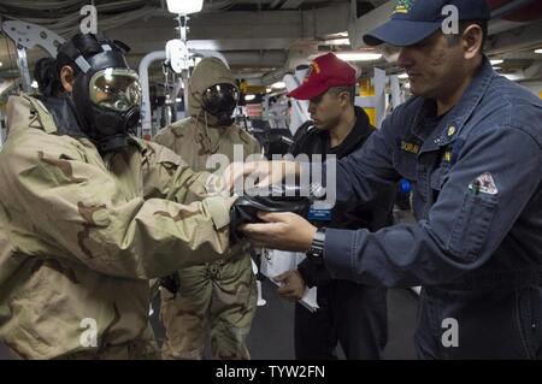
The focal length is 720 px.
What's farther from the viewpoint: the red baseball cap or the black gas mask at <105, 94>? Tell me briefly.

That would be the red baseball cap.

What's farther from the viewpoint: the person wearing gas mask at <222, 279> or the black rubber glove at <267, 205>? Tell me briefly.

That would be the person wearing gas mask.

What's farther from the viewpoint: the camouflage trousers at <210, 311> or the point at <471, 29>? Tell me briefly.

That would be the camouflage trousers at <210, 311>.

What's farther from the viewpoint: the point at <378, 207> or the point at <9, 290>? Tell me briefly.

That would be the point at <378, 207>.

